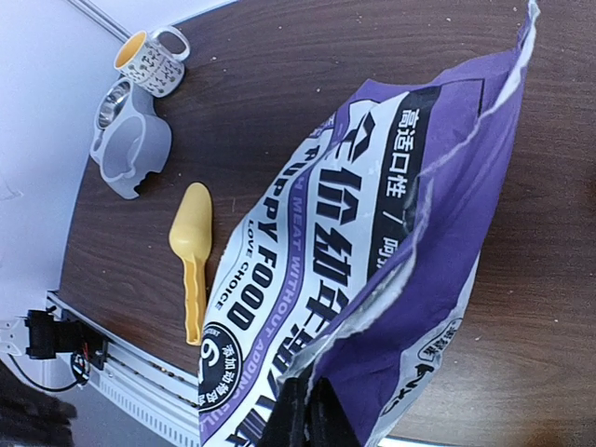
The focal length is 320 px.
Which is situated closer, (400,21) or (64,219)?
(400,21)

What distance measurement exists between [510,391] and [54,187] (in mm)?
918

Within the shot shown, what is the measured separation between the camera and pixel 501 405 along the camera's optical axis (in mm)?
239

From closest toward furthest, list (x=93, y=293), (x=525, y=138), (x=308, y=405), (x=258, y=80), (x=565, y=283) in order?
(x=308, y=405) < (x=565, y=283) < (x=525, y=138) < (x=258, y=80) < (x=93, y=293)

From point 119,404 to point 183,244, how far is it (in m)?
0.33

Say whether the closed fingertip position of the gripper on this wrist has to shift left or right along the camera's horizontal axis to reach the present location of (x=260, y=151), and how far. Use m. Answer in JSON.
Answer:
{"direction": "left", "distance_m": 0.060}

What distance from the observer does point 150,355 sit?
0.42 metres

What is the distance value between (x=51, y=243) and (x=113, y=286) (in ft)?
0.95

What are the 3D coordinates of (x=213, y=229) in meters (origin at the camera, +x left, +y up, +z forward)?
(0.122, -0.011, 0.423)

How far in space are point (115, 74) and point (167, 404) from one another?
32.46 inches

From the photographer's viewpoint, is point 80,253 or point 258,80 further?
point 80,253

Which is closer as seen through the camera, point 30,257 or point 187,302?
point 187,302

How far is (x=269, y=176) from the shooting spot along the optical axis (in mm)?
407

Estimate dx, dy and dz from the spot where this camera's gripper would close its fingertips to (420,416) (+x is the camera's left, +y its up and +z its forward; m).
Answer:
(-0.120, -0.148, 0.177)

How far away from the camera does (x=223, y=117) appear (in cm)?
46.9

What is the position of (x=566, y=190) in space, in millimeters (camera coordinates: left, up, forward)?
(-288, 34, 259)

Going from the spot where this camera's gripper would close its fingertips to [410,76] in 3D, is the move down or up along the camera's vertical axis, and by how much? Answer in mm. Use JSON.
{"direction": "up", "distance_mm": 241}

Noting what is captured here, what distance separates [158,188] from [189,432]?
38.8cm

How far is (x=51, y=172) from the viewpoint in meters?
0.58

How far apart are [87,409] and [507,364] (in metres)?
0.72

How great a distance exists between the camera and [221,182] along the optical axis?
1.437ft

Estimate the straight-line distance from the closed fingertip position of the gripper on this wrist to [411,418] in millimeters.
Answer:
260

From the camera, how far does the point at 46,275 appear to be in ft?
1.90

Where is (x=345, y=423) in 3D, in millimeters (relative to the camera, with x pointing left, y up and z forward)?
(-10, -48, 65)

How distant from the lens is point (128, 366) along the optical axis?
0.43 metres

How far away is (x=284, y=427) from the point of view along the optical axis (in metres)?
0.06

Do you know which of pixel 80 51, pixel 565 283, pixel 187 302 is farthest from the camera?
pixel 80 51
